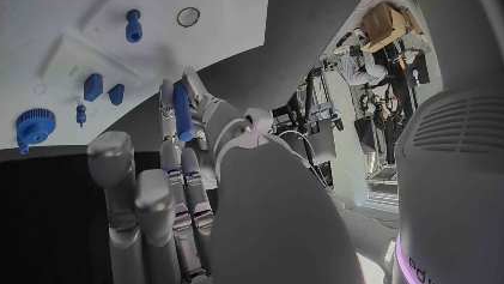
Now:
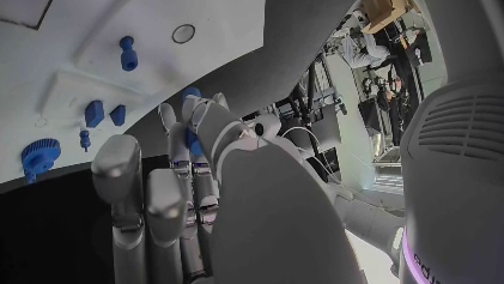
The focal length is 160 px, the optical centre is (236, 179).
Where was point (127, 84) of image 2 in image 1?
[128, 63]
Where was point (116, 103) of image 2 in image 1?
[116, 81]
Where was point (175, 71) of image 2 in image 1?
[177, 56]
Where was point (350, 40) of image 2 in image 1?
[349, 57]
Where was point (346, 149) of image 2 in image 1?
[341, 164]
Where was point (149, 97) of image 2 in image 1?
[148, 81]
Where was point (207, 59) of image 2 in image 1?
[209, 49]
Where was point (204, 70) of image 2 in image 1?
[204, 61]
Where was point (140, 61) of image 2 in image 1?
[144, 35]
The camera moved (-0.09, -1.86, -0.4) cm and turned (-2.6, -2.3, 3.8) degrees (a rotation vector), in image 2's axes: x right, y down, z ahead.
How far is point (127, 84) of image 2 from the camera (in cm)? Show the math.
Match in image 1: (128, 63)
Lens distortion: too large to triangulate
Depth by eye: about 13.8 cm
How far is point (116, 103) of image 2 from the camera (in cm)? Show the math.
Match in image 1: (116, 81)
Lens distortion: too large to triangulate
Depth by eye: about 15.3 cm
